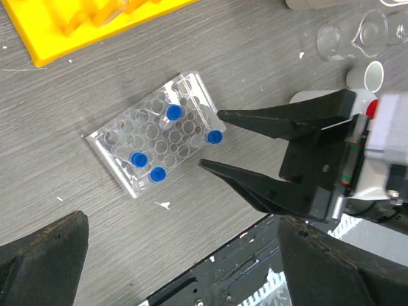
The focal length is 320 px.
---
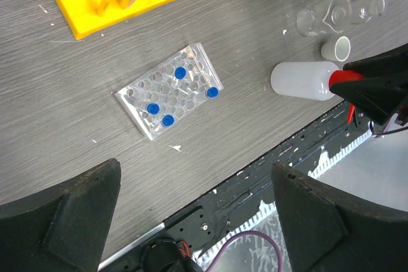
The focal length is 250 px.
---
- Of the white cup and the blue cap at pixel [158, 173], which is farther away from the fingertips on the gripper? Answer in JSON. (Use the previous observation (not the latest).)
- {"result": "white cup"}
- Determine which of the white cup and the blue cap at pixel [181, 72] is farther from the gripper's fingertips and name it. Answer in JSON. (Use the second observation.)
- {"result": "white cup"}
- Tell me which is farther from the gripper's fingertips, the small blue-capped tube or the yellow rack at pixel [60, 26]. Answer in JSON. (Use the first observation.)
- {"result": "yellow rack"}
